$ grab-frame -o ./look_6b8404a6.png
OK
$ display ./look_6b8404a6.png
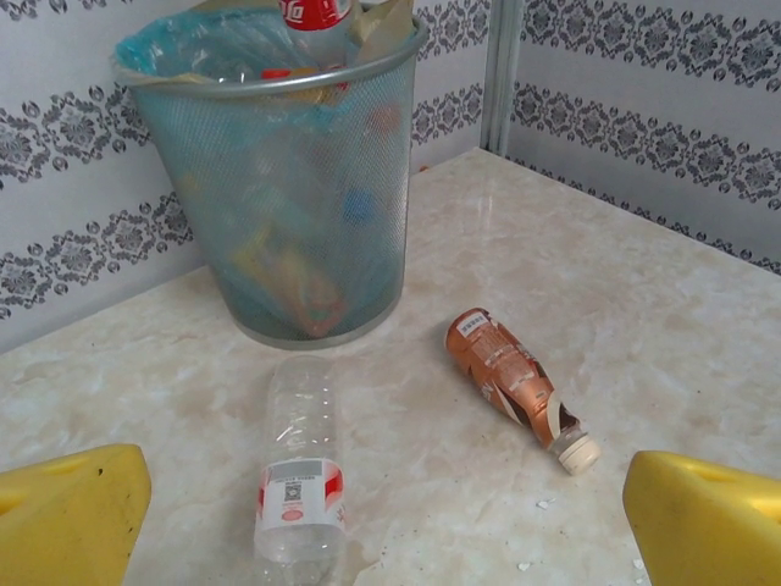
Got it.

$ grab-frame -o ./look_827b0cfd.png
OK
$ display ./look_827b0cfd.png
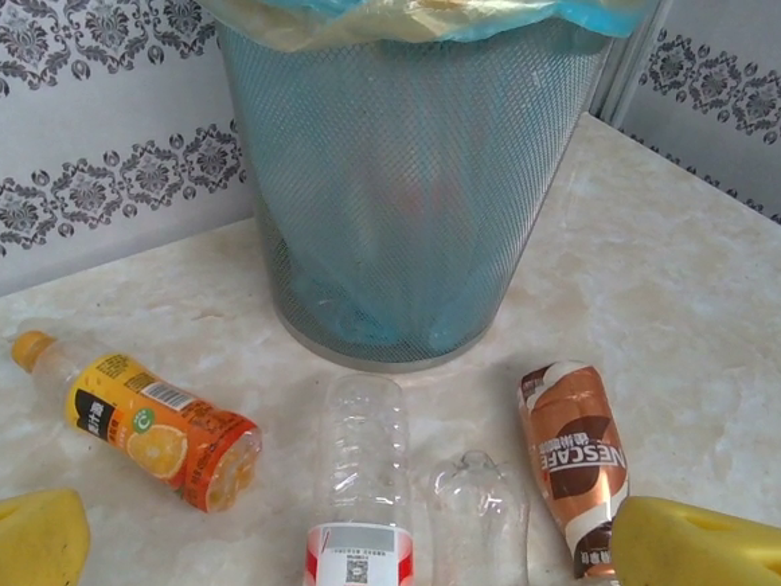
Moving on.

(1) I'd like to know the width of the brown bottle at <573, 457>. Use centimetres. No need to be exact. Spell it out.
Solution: Five centimetres.
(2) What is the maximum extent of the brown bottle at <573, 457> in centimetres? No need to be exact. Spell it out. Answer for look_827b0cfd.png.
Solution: Fourteen centimetres.
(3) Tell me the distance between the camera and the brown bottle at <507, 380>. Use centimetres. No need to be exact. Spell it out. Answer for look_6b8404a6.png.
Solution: Forty-one centimetres.
